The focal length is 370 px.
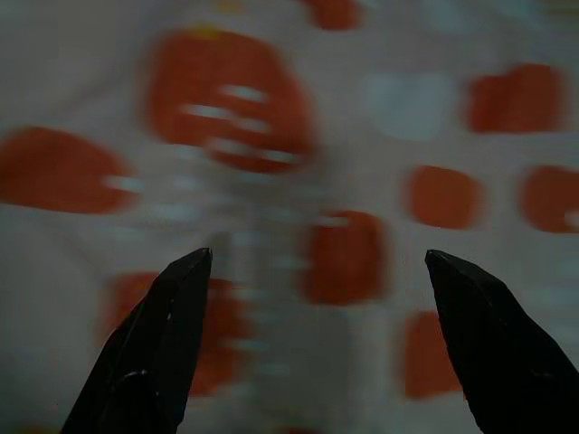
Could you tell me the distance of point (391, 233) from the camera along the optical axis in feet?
0.708

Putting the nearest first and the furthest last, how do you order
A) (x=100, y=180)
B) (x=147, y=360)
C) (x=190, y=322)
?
(x=147, y=360), (x=190, y=322), (x=100, y=180)

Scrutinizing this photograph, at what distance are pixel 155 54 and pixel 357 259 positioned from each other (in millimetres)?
152

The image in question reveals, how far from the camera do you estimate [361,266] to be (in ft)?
0.684

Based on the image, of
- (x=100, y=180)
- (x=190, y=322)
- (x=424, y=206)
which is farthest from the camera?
(x=424, y=206)

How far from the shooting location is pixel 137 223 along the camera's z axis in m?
0.178

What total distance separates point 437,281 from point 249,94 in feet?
0.450

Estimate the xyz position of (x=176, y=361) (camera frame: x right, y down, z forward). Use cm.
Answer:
(-2.4, 3.1, 7.9)

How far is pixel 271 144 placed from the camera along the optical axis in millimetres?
199

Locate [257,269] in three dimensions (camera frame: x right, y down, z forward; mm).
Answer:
(-17, 29, 191)

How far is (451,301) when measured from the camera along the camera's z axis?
97mm

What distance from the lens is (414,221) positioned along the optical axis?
222 mm

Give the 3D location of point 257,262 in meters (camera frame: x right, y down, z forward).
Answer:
(-0.017, 0.025, 0.191)

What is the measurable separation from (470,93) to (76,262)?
0.254 m

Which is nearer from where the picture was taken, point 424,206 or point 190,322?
point 190,322

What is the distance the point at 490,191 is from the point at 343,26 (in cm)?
14.1

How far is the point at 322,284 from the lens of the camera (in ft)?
0.660

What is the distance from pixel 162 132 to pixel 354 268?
124mm

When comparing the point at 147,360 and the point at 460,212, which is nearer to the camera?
the point at 147,360

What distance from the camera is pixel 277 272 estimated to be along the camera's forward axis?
194 mm

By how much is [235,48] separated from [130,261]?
122 mm

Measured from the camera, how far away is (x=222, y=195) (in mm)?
188

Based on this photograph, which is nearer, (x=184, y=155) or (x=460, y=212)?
(x=184, y=155)
